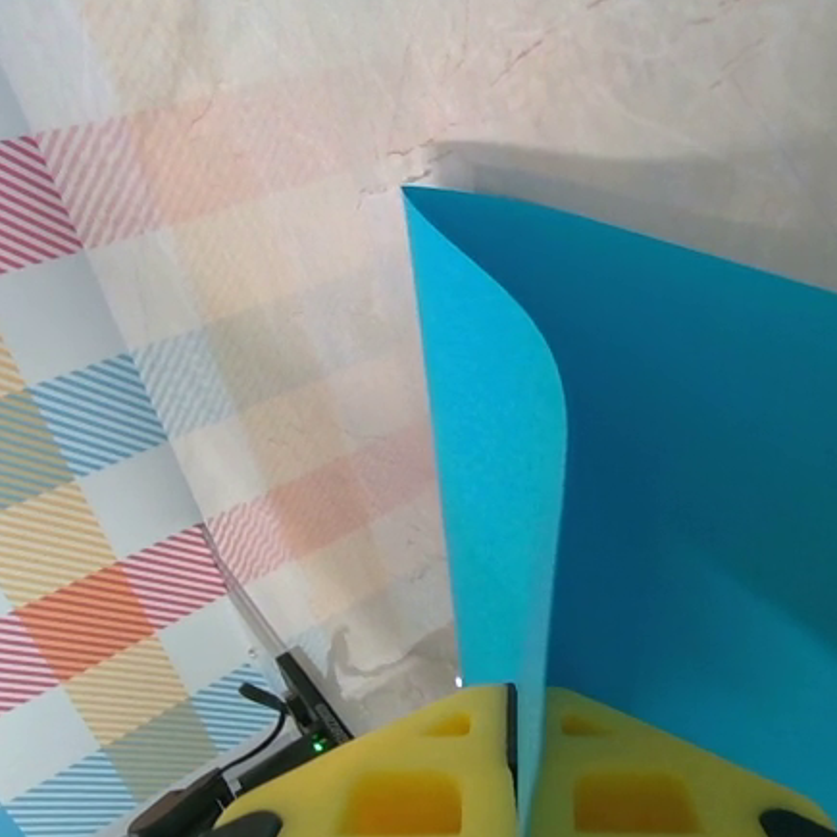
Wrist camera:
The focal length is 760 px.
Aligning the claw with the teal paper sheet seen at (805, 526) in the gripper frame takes 1in to the right and 1in up.
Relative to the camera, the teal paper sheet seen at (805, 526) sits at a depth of 3in.
